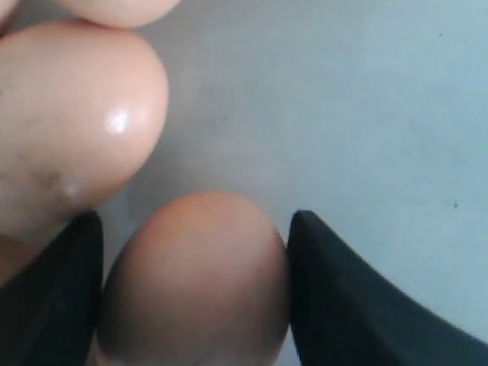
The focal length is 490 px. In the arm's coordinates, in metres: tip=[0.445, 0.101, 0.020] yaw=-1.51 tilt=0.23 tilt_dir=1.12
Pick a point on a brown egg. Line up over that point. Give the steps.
Brown egg: at (51, 118)
Going straight down, the gripper lands at: (198, 246)
Gap right in the picture ~ -0.022 m
Gap up in the picture ~ 0.037 m
Picture right, in the arm's axes = (cos(yaw), sin(yaw)) = (cos(-1.51), sin(-1.51)) = (0.061, -0.998)
Picture up, in the arm's axes = (-sin(yaw), cos(yaw)) = (0.998, 0.061)
Move = gap right * picture right + gap up * picture up = -0.022 * (0.061, -0.998) + 0.037 * (0.998, 0.061) = (0.036, 0.024) m
Target = tip + move = (0.445, 0.101) + (0.036, 0.024) = (0.481, 0.125) m
Length of the move = sqrt(0.036**2 + 0.024**2) = 0.043 m
Lined up to begin with (within 0.02 m)? 0.043 >= 0.02, so no
